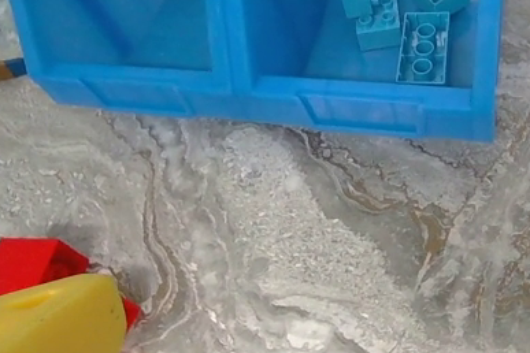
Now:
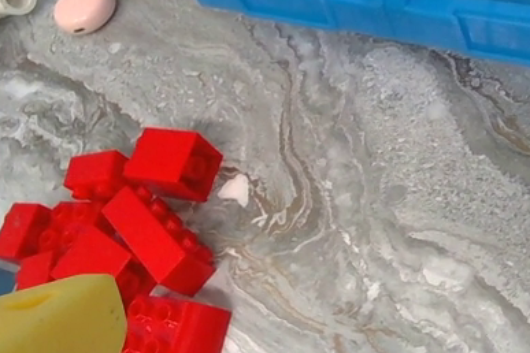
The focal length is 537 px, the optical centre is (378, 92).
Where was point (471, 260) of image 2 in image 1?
[331, 318]
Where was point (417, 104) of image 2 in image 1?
[275, 179]
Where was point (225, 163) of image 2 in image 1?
[87, 262]
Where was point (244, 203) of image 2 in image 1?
hidden
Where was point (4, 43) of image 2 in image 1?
out of view
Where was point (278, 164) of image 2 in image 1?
[142, 253]
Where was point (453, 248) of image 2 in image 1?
[314, 309]
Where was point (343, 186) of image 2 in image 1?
[207, 266]
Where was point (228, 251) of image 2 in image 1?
hidden
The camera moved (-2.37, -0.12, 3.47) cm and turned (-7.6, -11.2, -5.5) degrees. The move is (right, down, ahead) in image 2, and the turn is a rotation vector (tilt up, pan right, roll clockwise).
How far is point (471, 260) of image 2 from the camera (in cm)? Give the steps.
Match in image 1: (331, 318)
Lens distortion: small
With the camera's turn undone = (331, 318) rotated by (7.6, 11.2, 5.5) degrees = (419, 238)
Shift in x = 419 - 471 = -52 px
Pixels from centre = 419 - 378 = 41 px
Depth = (focal length * move right - pixels from centre * move ahead) / shift = (537 * (-2.37) - 41 * 3.47) / (-52) = (-1272.69 - 142.27) / (-52) = -1414.96 / (-52) = 27.2 cm
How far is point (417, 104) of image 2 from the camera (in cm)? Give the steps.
Match in image 1: (275, 179)
Lens distortion: small
With the camera's turn undone = (275, 179) rotated by (7.6, 11.2, 5.5) degrees = (378, 101)
Shift in x = 378 - 417 = -39 px
Pixels from centre = 378 - 378 = 0 px
Depth = (focal length * move right - pixels from centre * move ahead) / shift = (537 * (-2.37) - 0 * 3.47) / (-39) = (-1272.69 - 0) / (-39) = -1272.69 / (-39) = 32.6 cm
